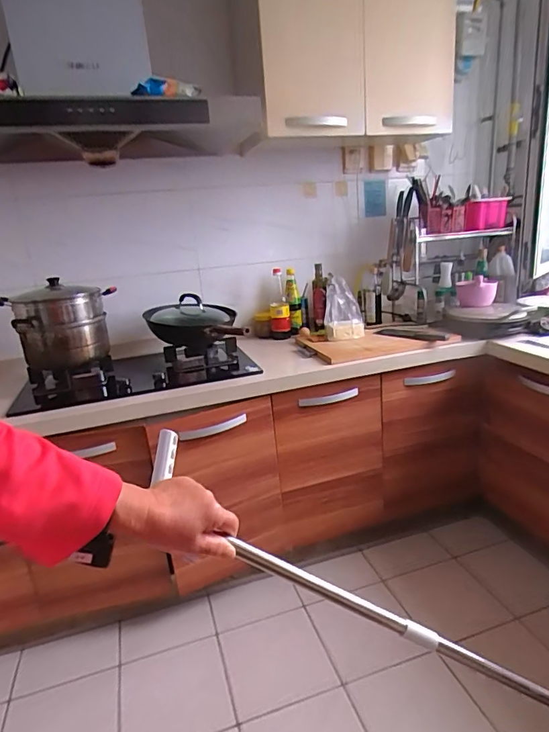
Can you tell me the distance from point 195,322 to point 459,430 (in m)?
1.047

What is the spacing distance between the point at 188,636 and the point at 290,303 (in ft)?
4.007

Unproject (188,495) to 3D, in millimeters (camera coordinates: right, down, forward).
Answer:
(-93, 140, 496)

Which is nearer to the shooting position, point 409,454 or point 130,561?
point 130,561

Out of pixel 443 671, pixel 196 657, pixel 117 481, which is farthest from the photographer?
pixel 196 657

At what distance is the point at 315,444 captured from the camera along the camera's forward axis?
5.079 feet

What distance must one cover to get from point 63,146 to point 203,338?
0.770m

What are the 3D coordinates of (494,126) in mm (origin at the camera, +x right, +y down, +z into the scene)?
(952, -1033, 1989)

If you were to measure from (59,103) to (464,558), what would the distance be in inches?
75.11

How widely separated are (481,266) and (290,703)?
67.37 inches

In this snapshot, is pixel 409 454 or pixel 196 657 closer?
pixel 196 657

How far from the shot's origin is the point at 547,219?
1925mm

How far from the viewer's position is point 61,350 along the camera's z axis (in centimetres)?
136.1

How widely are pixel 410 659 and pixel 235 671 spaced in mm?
484

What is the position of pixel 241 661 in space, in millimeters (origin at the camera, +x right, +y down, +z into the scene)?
(-96, 850, 1328)

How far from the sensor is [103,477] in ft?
1.452

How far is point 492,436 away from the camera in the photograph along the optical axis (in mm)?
1704

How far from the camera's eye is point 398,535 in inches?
69.23

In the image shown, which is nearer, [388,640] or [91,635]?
[388,640]

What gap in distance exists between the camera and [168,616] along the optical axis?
1491 mm

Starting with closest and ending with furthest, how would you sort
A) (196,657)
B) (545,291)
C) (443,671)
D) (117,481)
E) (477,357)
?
(117,481)
(443,671)
(196,657)
(477,357)
(545,291)

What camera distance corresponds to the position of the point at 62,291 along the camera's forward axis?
1383mm

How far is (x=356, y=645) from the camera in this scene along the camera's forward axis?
4.318 feet
